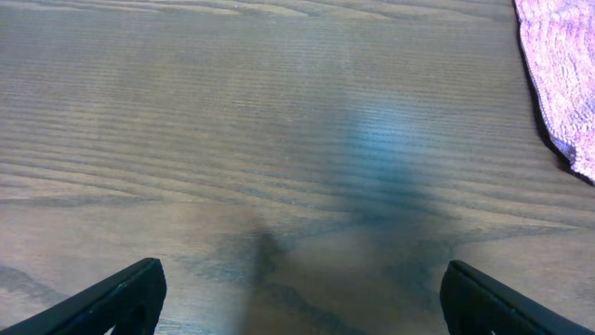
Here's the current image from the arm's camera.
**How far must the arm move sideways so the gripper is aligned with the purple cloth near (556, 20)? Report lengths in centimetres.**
right 21.7 cm

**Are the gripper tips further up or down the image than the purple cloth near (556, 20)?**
down

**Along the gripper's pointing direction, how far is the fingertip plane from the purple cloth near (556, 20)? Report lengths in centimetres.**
about 21.2 cm

